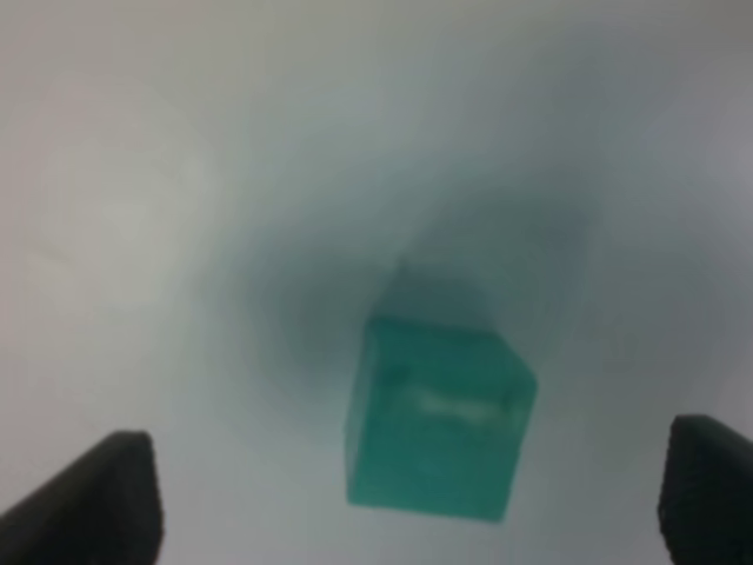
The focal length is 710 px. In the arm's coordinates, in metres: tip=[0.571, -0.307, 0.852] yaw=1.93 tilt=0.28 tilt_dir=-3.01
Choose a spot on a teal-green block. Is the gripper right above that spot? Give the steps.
Teal-green block: pixel (438, 414)
Spot straight below the gripper: (362, 364)
Error right in the image ≈ 0.016 m
Error up in the image ≈ -0.007 m
Image right, in the arm's axes = (cos(yaw), sin(yaw)) = (cos(1.93), sin(1.93)) = (-0.352, 0.936)
Image up, in the arm's axes = (-sin(yaw), cos(yaw)) = (-0.936, -0.352)
Move = error right × image right + error up × image up = 0.016 × (-0.352, 0.936) + (-0.007) × (-0.936, -0.352) = (0.001, 0.017) m
Target = tip + move = (0.571, -0.307) + (0.001, 0.017) = (0.572, -0.290) m
Distance to move = √(0.001² + 0.017²) = 0.017 m
Lined up (within 0.02 m)? 0.017 < 0.02, so yes
